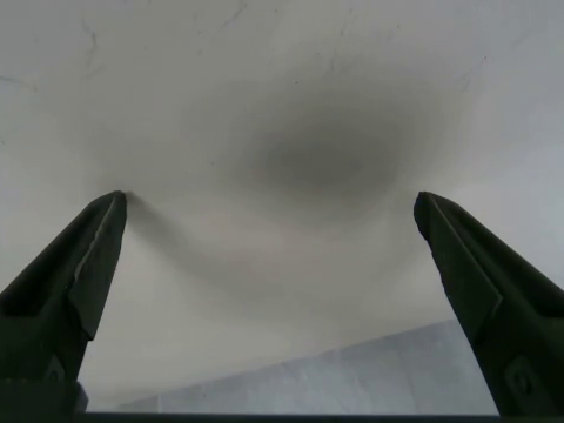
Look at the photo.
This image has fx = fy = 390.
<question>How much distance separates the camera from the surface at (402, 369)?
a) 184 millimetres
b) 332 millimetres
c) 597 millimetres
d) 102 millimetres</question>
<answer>c</answer>
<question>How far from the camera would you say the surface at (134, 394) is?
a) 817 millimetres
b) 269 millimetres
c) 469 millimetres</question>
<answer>c</answer>
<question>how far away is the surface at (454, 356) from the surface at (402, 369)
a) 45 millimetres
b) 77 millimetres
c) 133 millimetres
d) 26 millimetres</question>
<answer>b</answer>
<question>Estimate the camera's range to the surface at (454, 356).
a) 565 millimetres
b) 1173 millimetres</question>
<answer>a</answer>
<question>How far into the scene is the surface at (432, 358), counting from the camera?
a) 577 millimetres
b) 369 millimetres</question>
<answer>a</answer>
